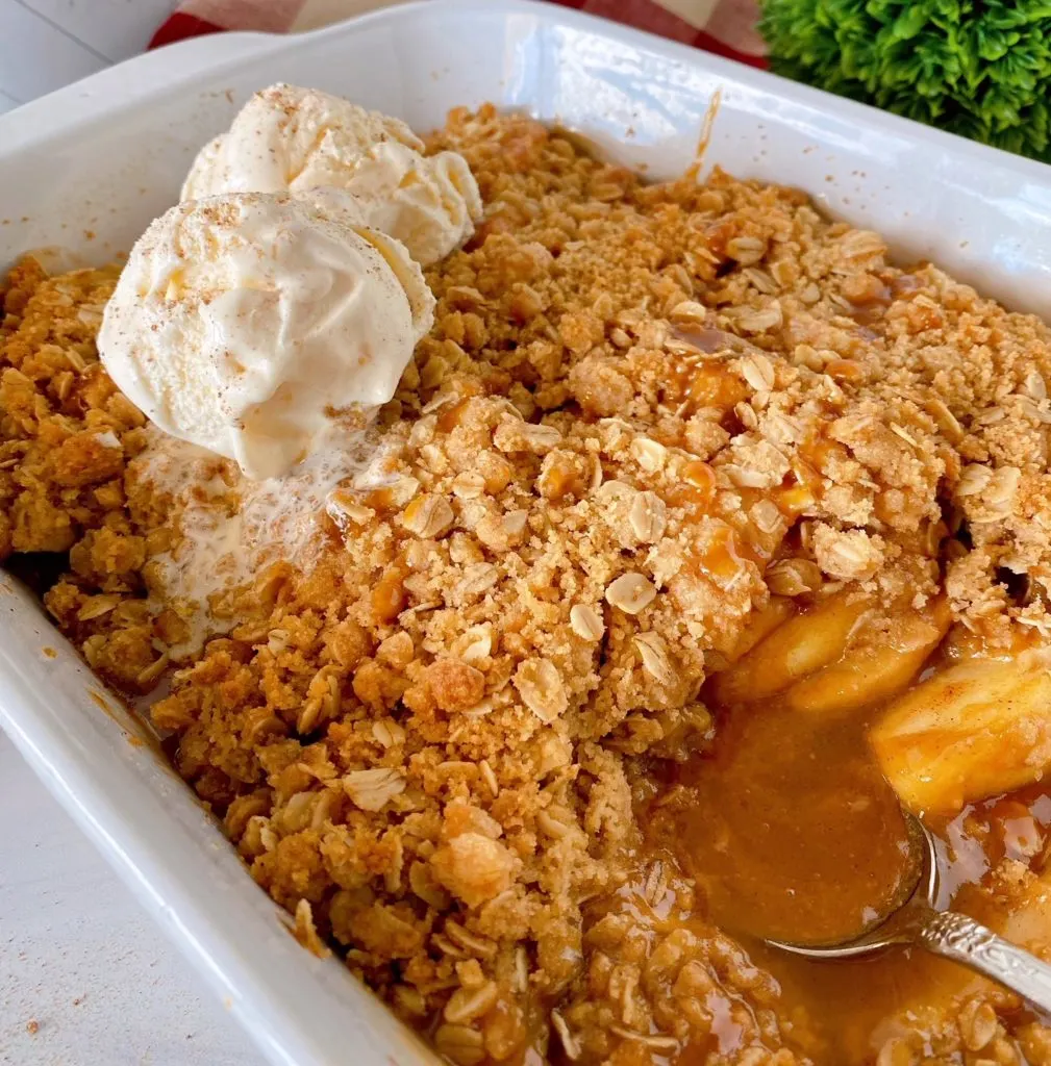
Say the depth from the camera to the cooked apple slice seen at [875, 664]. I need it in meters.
The camera is 0.268 m from the cooked apple slice seen at [875, 664].
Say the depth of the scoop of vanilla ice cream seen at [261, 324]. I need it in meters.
The camera is 0.255 m from the scoop of vanilla ice cream seen at [261, 324].
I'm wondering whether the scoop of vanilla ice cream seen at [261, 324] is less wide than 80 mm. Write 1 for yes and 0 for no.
1
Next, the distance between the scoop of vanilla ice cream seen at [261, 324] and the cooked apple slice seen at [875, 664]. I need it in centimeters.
About 11.8 cm apart.
